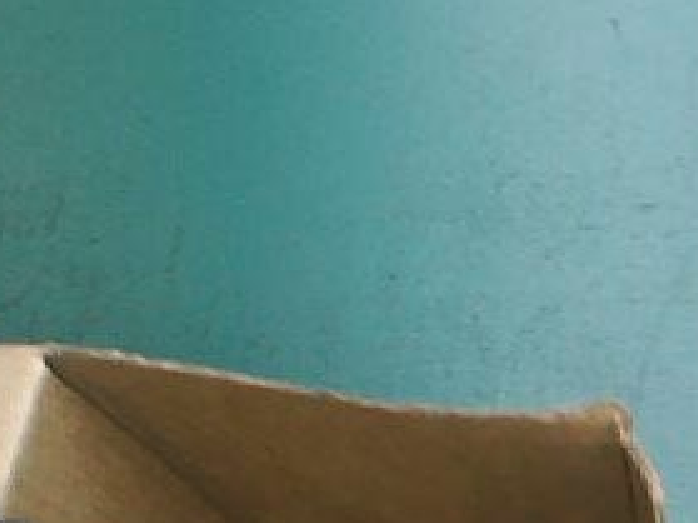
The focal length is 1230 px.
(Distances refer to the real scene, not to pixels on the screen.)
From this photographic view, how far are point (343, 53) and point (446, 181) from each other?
0.064 m

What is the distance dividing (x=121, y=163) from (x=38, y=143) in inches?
1.31

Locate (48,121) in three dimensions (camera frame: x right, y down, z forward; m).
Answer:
(-0.107, -0.050, 0.463)

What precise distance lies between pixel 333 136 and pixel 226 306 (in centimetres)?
6.9

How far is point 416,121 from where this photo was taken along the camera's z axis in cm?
42.5

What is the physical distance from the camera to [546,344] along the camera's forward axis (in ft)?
1.265

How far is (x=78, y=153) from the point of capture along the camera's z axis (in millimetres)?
455

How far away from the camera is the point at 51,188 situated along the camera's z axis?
453 millimetres

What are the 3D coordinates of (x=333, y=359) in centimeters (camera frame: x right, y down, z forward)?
(-0.5, 3.2, 40.3)

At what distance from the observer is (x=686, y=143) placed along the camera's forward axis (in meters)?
0.396

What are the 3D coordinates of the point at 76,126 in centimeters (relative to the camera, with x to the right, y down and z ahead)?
(-9.7, -4.8, 45.9)

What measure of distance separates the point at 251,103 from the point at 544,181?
0.110 meters

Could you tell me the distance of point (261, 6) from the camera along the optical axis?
1.500ft

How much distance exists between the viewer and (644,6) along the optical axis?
0.418 metres

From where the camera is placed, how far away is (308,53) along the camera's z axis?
1.460ft

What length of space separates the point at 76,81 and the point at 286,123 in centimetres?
8.3

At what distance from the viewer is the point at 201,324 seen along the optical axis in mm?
420

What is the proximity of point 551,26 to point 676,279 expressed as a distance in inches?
4.02
